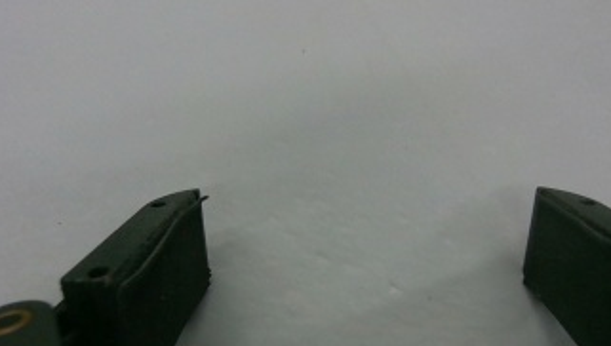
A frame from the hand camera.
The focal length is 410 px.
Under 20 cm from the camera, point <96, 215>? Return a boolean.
True
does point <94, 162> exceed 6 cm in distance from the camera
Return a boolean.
True
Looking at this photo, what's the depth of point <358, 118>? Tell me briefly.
Looks like 12.4 cm.
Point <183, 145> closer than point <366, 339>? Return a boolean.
False
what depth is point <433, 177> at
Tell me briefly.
That's 11.3 cm.
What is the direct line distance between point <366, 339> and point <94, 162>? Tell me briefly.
roughly 8.9 cm
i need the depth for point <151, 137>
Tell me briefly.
It's roughly 12.5 cm from the lens.
